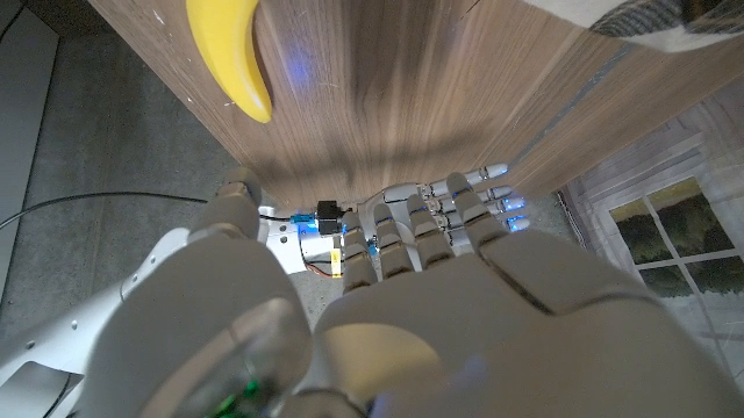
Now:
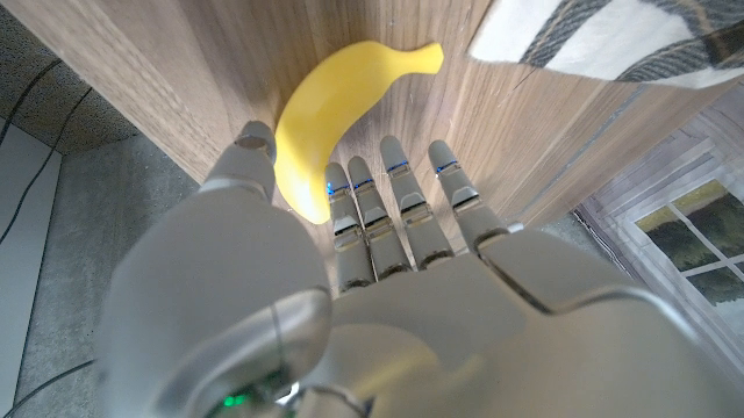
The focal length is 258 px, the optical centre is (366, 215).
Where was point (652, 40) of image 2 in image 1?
out of view
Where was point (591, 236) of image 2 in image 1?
[567, 219]
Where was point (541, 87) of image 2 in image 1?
[501, 16]
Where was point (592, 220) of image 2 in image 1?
[572, 202]
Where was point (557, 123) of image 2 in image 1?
[526, 71]
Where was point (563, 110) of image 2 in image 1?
[532, 56]
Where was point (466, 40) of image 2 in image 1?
out of view
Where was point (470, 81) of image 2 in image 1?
out of view
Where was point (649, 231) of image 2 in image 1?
[619, 222]
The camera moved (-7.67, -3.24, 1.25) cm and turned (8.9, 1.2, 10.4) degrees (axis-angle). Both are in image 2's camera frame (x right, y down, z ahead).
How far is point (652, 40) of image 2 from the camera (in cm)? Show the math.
Match in image 1: out of view, so can't triangulate
Depth: about 22.1 cm
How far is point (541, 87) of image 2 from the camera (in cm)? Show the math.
Match in image 1: (501, 16)
Lens distortion: small, but non-square pixels can throw off triangulation
Depth: about 24.1 cm
